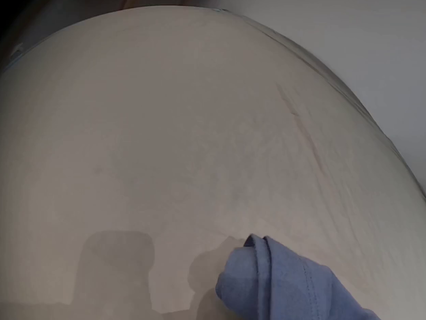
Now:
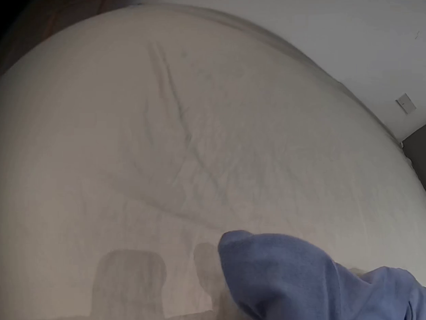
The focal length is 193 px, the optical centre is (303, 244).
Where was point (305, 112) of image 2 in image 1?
[384, 190]
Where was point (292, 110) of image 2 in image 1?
[378, 190]
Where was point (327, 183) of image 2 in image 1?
[401, 260]
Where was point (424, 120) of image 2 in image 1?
out of view
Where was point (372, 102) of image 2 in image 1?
[412, 161]
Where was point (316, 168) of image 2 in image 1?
[396, 248]
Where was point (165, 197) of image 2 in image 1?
[348, 274]
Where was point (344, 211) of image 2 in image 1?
[408, 281]
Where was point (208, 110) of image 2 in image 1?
[347, 194]
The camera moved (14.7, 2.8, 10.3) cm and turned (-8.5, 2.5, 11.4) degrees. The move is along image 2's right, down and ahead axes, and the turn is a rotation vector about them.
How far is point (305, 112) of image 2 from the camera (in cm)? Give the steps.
Match in image 1: (384, 190)
Lens distortion: too large to triangulate
Depth by eye ≈ 33.7 cm
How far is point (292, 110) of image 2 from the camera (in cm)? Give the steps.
Match in image 1: (378, 190)
Lens distortion: too large to triangulate
Depth by eye ≈ 30.5 cm
